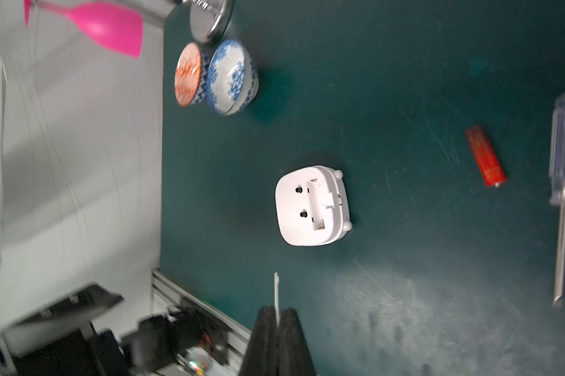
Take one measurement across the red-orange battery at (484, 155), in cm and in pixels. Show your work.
Actual span: about 5.3 cm
Edge pixels: (471, 127), (498, 185)
Span in the image = sqrt((498 - 471)^2 + (185 - 127)^2) = 64 px
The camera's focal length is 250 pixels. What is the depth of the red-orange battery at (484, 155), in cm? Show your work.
Distance = focal length * actual span / span in the image = 250 * 5.3 / 64 = 20.7 cm
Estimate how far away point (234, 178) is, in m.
0.472
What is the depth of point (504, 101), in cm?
21.6
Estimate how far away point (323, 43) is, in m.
0.351
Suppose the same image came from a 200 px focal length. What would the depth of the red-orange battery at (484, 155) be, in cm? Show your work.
Distance = focal length * actual span / span in the image = 200 * 5.3 / 64 = 16.6 cm
